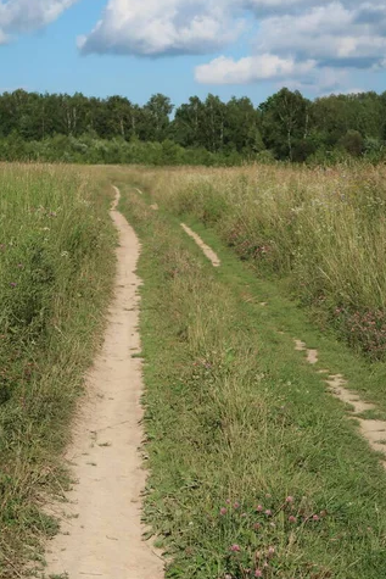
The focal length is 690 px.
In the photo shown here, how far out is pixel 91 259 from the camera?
13135 millimetres

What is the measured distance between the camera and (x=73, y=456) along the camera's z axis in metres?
5.68

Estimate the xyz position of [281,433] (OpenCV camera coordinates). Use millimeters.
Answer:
(708, 1144, 5521)

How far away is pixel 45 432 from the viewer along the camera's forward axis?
18.9 feet

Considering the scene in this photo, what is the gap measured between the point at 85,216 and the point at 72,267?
3.63 meters

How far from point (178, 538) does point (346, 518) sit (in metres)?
1.09

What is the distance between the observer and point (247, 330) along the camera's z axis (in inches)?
365

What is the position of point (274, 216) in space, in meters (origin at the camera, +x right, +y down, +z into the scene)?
(1.80, -1.61, 15.12)

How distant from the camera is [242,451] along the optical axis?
5151 mm

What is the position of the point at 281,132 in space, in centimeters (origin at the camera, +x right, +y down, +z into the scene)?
(759, -1342, 5834)

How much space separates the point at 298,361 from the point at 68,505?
4003 mm

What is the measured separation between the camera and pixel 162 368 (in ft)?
25.1

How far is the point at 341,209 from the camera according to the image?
38.8 feet

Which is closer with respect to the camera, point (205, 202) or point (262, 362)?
point (262, 362)

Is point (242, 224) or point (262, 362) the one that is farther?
point (242, 224)

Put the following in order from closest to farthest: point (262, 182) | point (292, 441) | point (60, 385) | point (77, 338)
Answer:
point (292, 441) < point (60, 385) < point (77, 338) < point (262, 182)

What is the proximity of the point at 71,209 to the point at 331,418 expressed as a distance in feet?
27.8

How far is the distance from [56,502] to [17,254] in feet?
14.5

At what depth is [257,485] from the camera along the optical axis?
180 inches

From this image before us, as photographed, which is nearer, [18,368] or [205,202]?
[18,368]

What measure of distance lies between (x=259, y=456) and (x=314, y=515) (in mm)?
868

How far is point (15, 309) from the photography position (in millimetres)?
7894

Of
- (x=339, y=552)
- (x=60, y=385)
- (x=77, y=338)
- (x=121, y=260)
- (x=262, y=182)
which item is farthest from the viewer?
(x=262, y=182)
